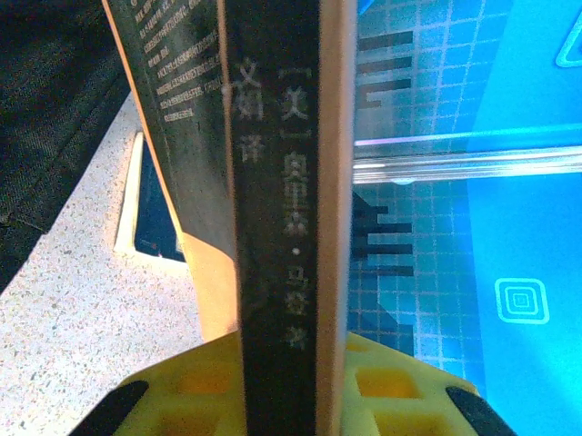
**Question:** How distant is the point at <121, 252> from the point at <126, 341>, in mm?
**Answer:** about 92 mm

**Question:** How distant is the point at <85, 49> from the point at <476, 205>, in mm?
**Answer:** about 672 mm

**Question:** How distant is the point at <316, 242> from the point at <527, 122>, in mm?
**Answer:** about 684 mm

